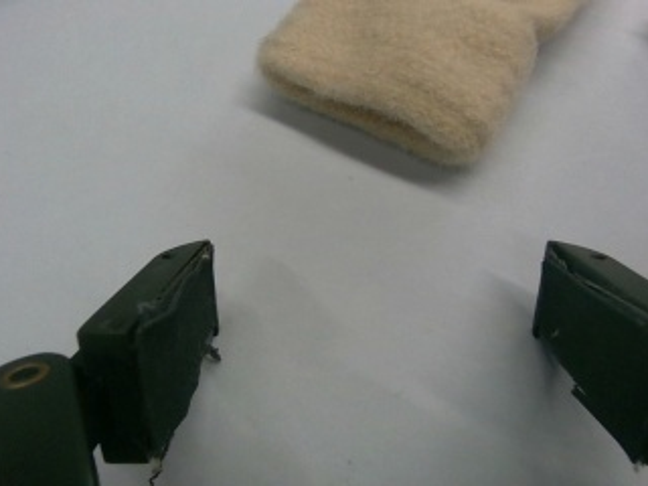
Not the pixel distance, the real one: how far is the point at (98, 195) from the point at (610, 298)? Give it in centimeters. Answer in a sentence.
=> The distance from the point at (98, 195) to the point at (610, 298) is 12.6 centimeters.
Not the pixel distance, the real one: how far is the point at (33, 187) from the white mat at (63, 152)? Give it in centimeters. Answer in a sentence.
=> The distance from the point at (33, 187) to the white mat at (63, 152) is 1.3 centimeters.
Not the pixel distance, the real one: how far is the point at (298, 320) from the point at (92, 225)? Give it in centimeters. Answer in a sentence.
=> The distance from the point at (298, 320) to the point at (92, 225) is 6.3 centimeters.
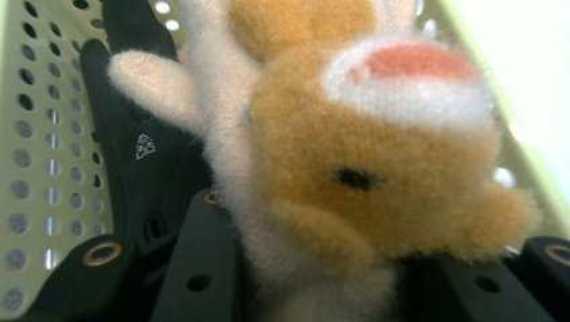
Not the pixel distance, the real one: how far is the point at (477, 281) from the pale green perforated basket at (39, 134)? Give it in centimeters. Answer in a sentence.
=> The distance from the point at (477, 281) to the pale green perforated basket at (39, 134) is 18.7 centimeters.
Not the pixel distance, the real one: how far is the point at (30, 231) from the point at (528, 30)? Give it in centimeters. Answer in a sentence.
=> The distance from the point at (30, 231) to the point at (528, 30) is 32.9 centimeters.
Not the pixel distance, the real one: how far is the point at (157, 19) from the point at (78, 101)? Give it in centimeters. Answer in a sentence.
=> The distance from the point at (157, 19) to the point at (78, 101) is 7.1 centimeters.
